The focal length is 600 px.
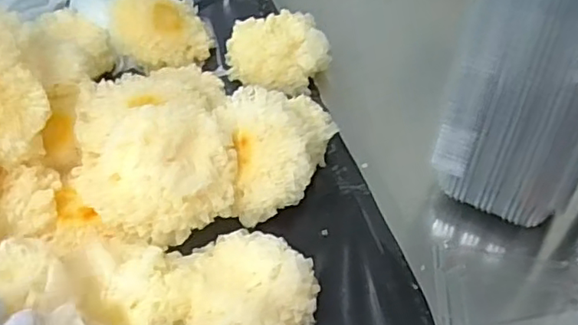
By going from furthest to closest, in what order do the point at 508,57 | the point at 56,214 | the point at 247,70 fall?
the point at 247,70
the point at 56,214
the point at 508,57

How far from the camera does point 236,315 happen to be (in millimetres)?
486

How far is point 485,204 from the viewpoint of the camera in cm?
58.4

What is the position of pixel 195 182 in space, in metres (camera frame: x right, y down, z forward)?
(-0.088, 0.018, 0.555)

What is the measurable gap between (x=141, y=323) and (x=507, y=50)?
1.257ft

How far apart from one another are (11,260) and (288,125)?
0.911ft

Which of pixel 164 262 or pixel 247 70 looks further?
pixel 247 70

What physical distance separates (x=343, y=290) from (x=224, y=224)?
0.130 meters

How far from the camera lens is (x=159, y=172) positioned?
0.545 metres

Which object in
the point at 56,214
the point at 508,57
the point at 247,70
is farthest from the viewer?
the point at 247,70

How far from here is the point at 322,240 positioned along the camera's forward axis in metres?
0.594

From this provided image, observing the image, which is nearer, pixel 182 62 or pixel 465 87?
pixel 465 87

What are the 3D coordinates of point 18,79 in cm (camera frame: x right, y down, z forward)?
(-26.2, -8.0, 57.2)

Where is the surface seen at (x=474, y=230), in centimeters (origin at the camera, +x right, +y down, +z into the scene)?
(18.8, 6.9, 61.4)

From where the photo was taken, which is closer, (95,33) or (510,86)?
(510,86)

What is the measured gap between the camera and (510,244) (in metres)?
0.608

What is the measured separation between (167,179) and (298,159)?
126mm

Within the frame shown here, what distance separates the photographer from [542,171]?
53.9 cm

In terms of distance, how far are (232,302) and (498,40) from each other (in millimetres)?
310

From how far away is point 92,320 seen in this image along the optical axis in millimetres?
494

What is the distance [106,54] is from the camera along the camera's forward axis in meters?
0.767

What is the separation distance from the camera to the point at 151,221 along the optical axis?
1.792ft
